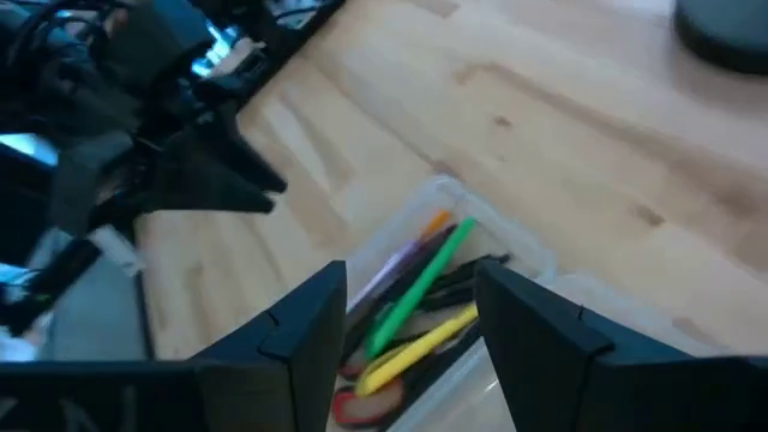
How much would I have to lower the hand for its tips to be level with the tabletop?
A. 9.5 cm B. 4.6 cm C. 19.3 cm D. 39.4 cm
C. 19.3 cm

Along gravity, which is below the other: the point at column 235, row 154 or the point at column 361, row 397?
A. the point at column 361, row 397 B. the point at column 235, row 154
A. the point at column 361, row 397

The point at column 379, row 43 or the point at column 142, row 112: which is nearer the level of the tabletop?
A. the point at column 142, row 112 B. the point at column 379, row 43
B. the point at column 379, row 43

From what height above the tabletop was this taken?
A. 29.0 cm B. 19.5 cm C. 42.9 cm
A. 29.0 cm

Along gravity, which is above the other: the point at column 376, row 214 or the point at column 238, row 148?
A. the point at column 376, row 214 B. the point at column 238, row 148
B. the point at column 238, row 148

